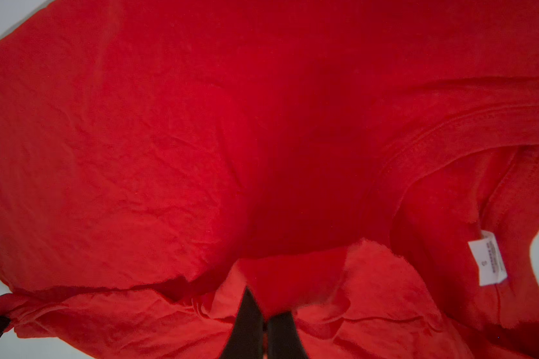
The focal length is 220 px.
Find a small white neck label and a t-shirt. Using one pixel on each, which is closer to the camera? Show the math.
Small white neck label: pixel (485, 249), depth ≈ 13.5 cm
T-shirt: pixel (202, 122), depth ≈ 17.6 cm
Depths: 13.5 < 17.6
Answer: small white neck label
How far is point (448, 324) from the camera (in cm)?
15.5
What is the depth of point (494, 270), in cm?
13.5
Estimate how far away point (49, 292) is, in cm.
30.3
